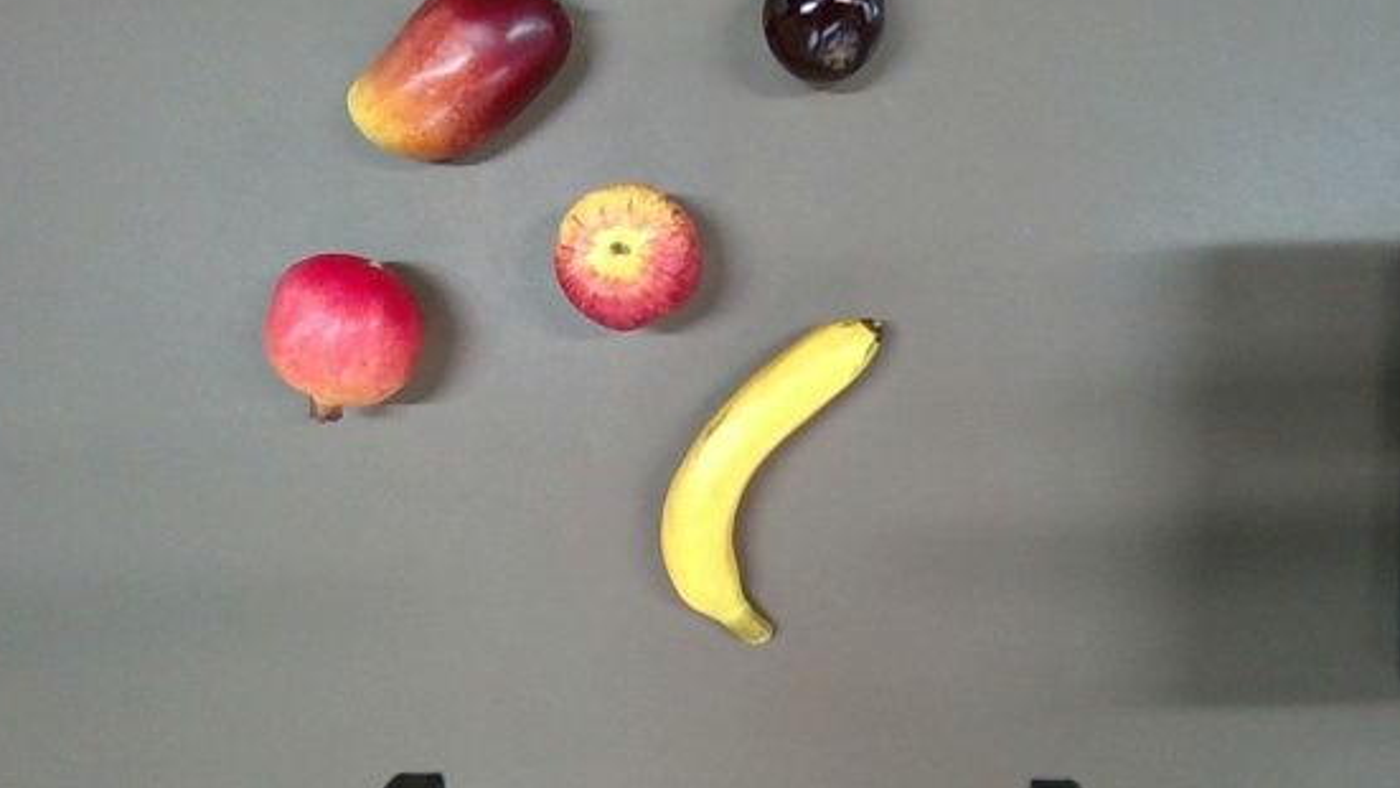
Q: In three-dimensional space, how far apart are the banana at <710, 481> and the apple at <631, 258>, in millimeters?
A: 123
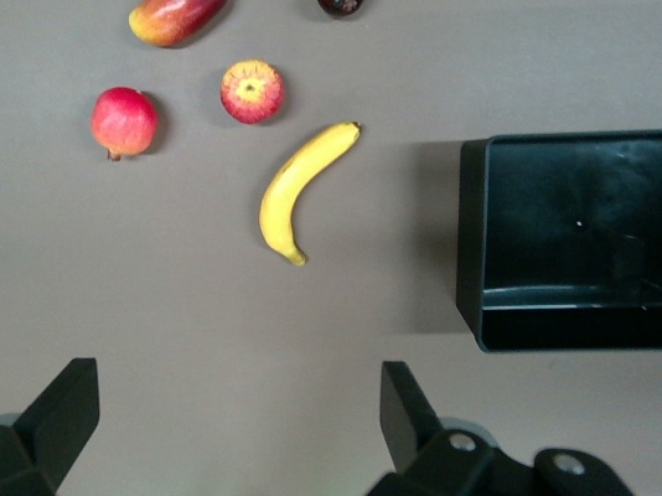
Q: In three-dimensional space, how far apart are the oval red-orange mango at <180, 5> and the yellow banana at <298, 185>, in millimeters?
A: 243
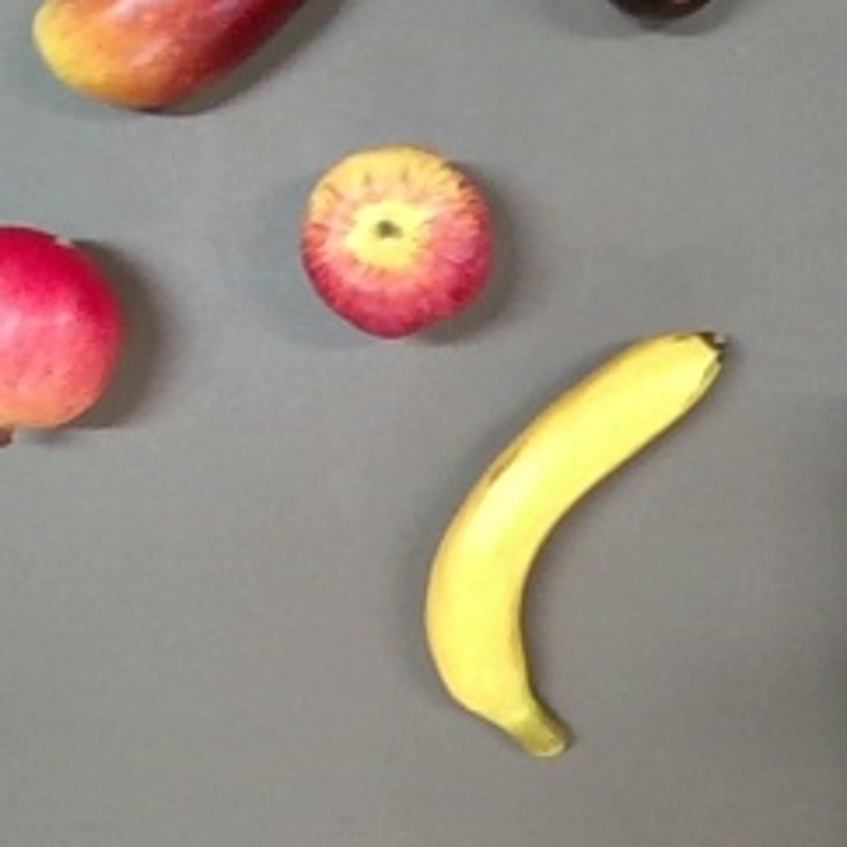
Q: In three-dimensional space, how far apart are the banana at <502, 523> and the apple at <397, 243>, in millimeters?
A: 118
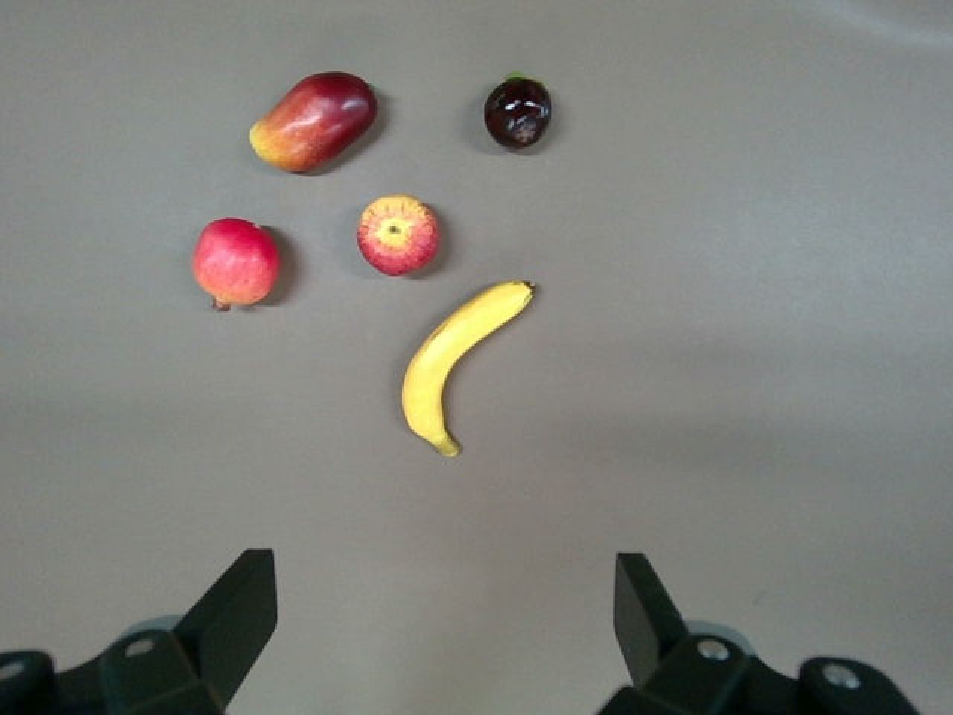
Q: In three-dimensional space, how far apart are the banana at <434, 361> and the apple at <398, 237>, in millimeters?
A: 120
